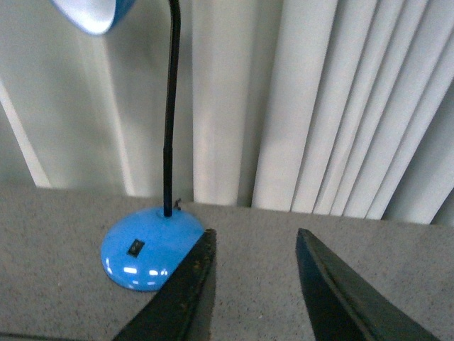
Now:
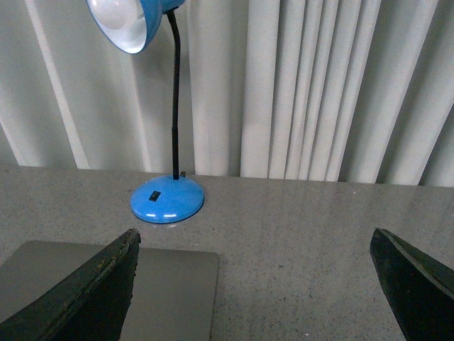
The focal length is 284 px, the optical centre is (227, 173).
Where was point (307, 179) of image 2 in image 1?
[342, 217]
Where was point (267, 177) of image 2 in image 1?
[289, 210]
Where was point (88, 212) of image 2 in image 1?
[37, 264]
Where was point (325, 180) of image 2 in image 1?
[366, 219]
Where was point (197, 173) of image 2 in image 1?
[196, 201]
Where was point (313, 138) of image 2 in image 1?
[360, 165]
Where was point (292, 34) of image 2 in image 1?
[359, 13]
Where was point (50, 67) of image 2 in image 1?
out of view
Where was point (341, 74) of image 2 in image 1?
[421, 79]
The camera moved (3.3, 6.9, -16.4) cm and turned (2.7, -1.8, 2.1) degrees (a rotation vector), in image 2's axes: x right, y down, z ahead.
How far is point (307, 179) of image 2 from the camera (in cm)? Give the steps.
Match in image 1: (342, 217)
Lens distortion: small
Without the rotation = (342, 217) rotated by (-2.7, 1.8, -2.1) degrees = (355, 227)
Parallax in x = 355 - 307 = 48 px
Pixels from centre = 355 - 227 = 128 px
Depth = (focal length * move right - pixels from centre * move ahead) / parallax = (284 * 3.3 - 128 * (-16.4)) / 48 = (937.2 - (-2099.2)) / 48 = 3036.4 / 48 = 63.3 cm
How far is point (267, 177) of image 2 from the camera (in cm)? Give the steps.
Match in image 1: (289, 210)
Lens distortion: small
Without the rotation = (289, 210) rotated by (-2.7, 1.8, -2.1) degrees = (300, 222)
Parallax in y = 222 - 177 = 45 px
Pixels from centre = 222 - 173 = 49 px
Depth = (focal length * move down - pixels from centre * move ahead) / parallax = (284 * 6.9 - 49 * (-16.4)) / 45 = (1959.6 - (-803.6)) / 45 = 2763.2 / 45 = 61.4 cm
